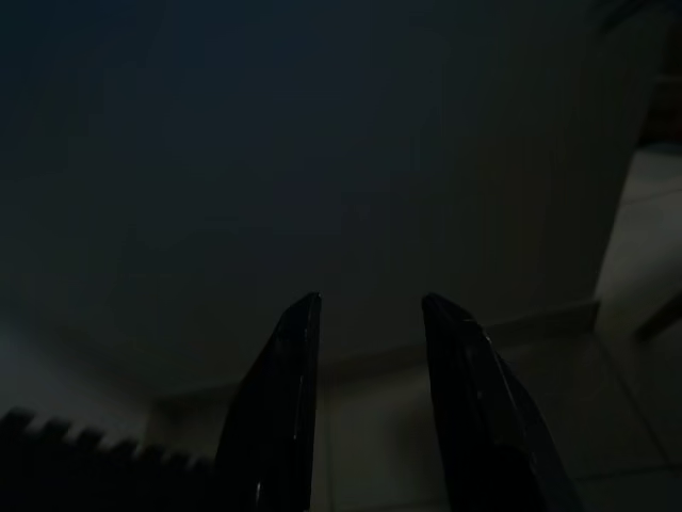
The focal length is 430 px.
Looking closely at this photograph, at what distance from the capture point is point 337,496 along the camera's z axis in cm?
80.0

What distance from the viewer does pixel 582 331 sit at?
0.855 meters

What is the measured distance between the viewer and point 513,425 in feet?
0.225

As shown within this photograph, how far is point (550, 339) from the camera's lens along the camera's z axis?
86.1 cm

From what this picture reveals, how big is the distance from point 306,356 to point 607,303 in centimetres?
95.8

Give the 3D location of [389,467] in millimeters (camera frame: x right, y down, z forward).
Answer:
(82, 393, 804)

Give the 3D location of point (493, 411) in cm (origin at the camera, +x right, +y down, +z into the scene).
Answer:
(2.4, 2.5, 7.1)

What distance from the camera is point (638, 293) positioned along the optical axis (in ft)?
2.840

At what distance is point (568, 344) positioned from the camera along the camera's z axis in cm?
84.9

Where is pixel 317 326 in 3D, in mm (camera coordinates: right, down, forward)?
(-6, 16, 98)

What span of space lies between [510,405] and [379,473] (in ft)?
2.706

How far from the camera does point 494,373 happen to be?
3.04 inches

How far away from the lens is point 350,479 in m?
0.811

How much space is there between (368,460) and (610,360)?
1.643 feet

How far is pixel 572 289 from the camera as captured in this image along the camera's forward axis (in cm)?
80.4
